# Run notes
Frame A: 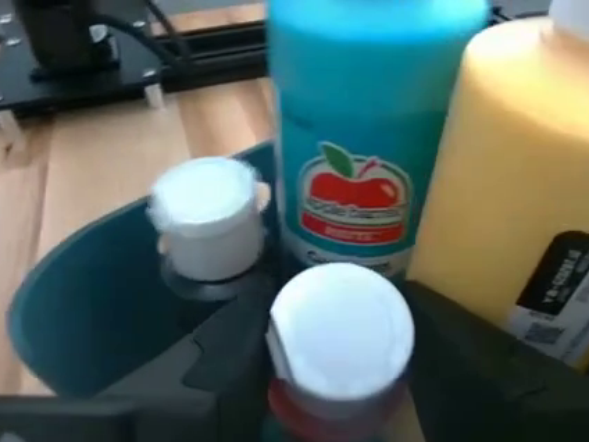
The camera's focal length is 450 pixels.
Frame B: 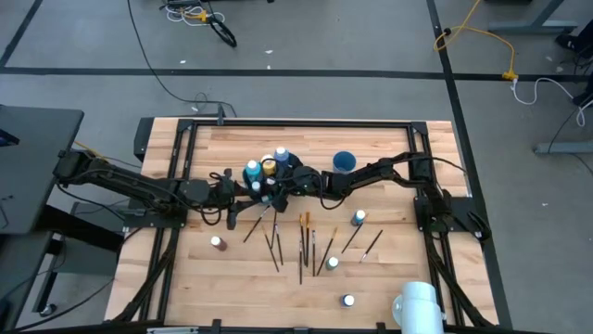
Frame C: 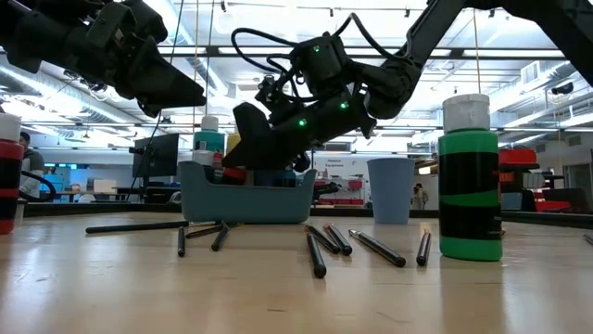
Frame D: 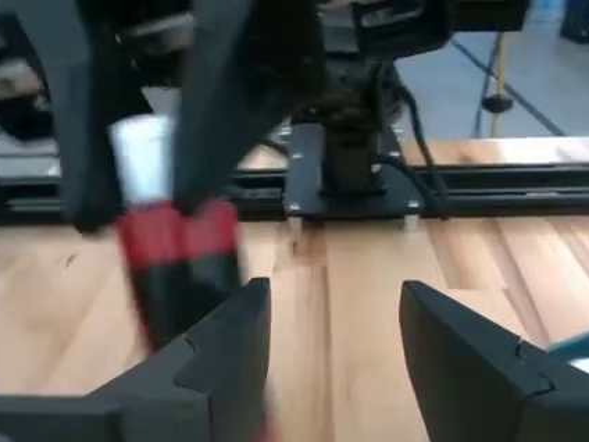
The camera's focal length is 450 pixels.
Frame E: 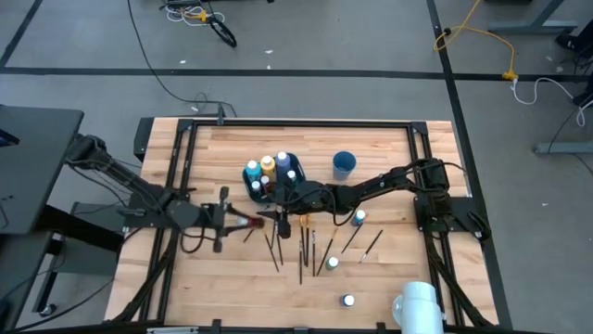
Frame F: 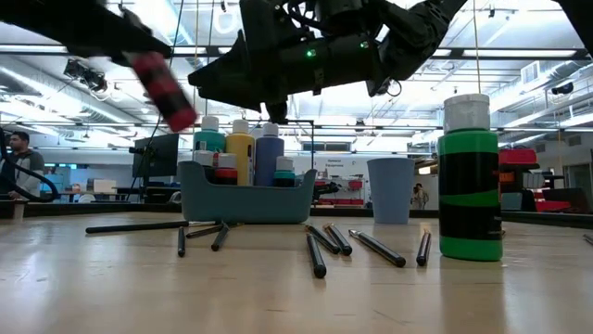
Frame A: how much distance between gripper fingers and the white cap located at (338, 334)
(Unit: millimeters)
Approximately 26 mm
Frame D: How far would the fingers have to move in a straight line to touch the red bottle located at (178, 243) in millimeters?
Approximately 48 mm
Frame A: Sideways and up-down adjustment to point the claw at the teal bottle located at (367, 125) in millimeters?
4 mm right, 47 mm up
